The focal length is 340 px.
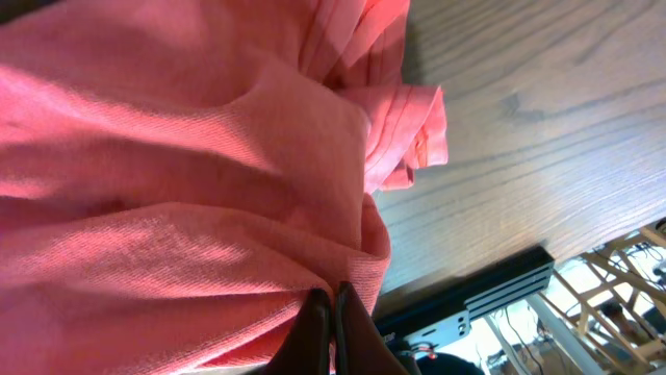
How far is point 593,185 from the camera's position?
30.9 cm

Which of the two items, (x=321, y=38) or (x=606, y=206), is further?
(x=606, y=206)

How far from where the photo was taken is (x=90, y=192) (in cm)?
13.1

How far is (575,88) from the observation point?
0.23m

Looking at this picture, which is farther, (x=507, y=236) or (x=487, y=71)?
(x=507, y=236)

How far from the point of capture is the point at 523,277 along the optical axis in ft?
1.13

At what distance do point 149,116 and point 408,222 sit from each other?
7.85 inches

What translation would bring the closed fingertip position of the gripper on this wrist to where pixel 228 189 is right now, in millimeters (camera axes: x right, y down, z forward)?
(-39, -34, 36)

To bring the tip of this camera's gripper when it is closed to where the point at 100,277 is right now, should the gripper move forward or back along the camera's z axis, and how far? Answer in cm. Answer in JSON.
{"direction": "forward", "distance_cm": 2.2}

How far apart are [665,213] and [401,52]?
0.42 m

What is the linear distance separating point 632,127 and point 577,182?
0.190ft

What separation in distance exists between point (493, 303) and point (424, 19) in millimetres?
309

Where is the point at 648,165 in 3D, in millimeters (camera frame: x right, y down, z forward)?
(298, -20, 313)

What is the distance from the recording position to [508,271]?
1.136ft

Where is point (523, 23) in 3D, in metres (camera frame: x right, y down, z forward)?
(0.108, -0.091, 0.186)

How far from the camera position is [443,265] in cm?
32.1

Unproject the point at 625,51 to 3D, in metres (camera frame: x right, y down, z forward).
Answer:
(0.194, -0.088, 0.219)

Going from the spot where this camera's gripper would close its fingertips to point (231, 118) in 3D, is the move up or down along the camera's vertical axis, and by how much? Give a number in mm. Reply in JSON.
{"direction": "up", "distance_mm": 60}

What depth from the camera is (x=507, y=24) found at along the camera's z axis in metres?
0.18

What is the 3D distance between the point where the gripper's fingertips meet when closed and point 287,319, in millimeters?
20

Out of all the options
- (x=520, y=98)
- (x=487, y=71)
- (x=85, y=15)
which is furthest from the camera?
(x=520, y=98)

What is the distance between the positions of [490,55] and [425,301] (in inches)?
9.92

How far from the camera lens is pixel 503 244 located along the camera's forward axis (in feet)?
1.08

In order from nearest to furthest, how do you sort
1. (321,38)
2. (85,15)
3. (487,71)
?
(85,15) < (321,38) < (487,71)

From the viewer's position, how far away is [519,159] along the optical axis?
258mm

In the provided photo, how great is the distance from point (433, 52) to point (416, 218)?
0.13 metres

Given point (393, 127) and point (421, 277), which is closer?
point (393, 127)
